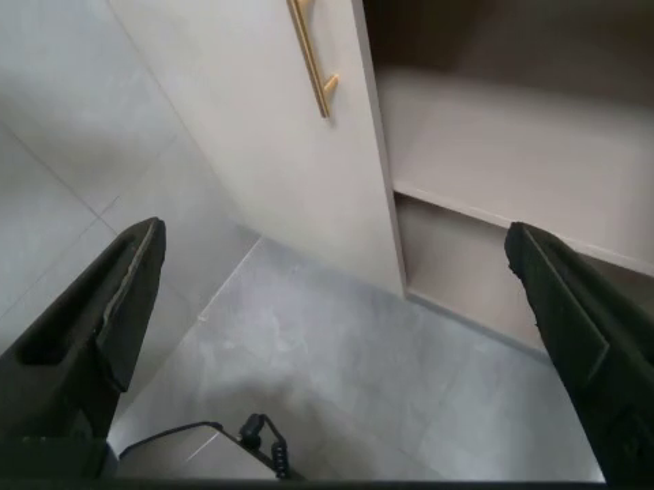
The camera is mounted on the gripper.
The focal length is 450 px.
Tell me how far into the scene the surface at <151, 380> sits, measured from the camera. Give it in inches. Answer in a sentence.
The camera is separated from the surface at <151, 380> by 40.4 inches.

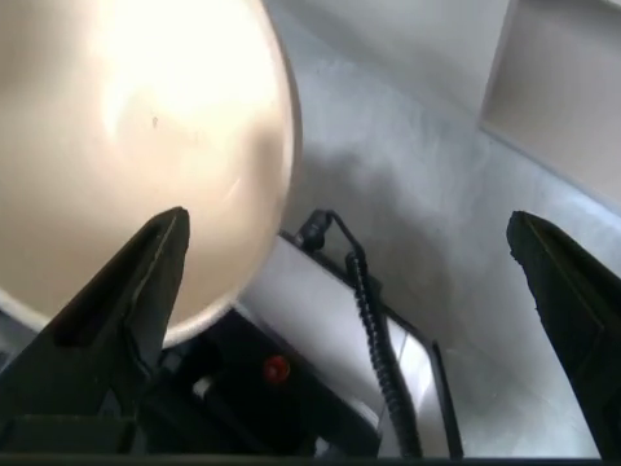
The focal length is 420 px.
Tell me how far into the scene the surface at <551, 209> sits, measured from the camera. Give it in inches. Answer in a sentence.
The camera is separated from the surface at <551, 209> by 23.5 inches.

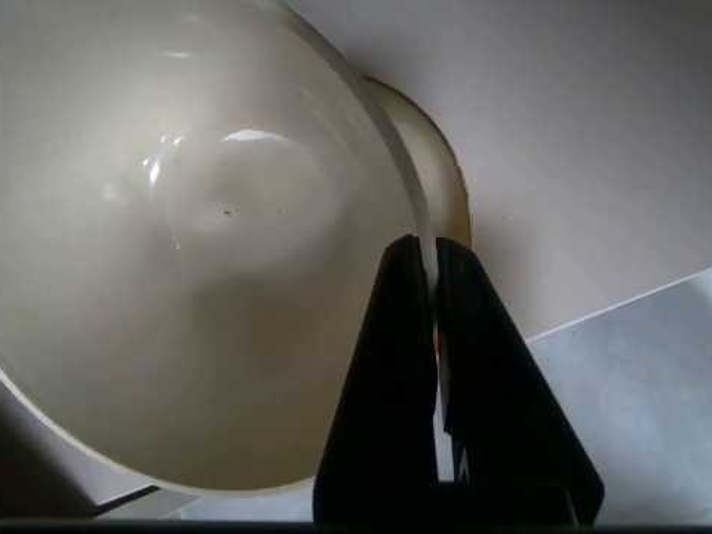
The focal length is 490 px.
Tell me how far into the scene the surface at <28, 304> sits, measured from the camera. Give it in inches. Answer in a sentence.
The camera is separated from the surface at <28, 304> by 6.9 inches.

